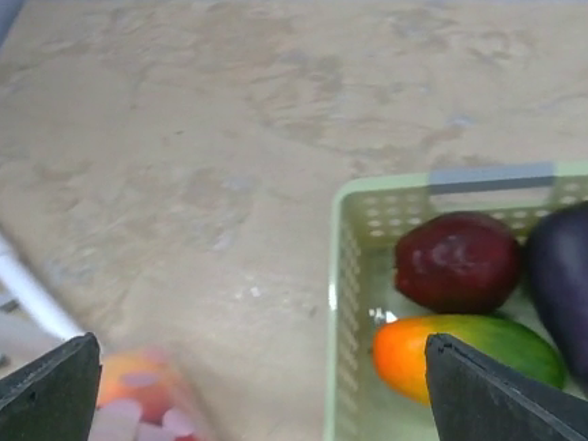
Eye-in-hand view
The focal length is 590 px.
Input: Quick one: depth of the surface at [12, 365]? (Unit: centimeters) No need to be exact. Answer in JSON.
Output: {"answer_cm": 51}
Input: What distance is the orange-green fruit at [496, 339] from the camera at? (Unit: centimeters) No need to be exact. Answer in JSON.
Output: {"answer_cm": 38}
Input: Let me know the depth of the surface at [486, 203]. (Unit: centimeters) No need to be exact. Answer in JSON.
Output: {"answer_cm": 43}
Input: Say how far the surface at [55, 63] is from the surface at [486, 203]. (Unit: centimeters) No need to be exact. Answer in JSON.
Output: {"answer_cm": 52}
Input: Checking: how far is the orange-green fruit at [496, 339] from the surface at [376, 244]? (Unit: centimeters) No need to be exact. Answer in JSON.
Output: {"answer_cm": 13}
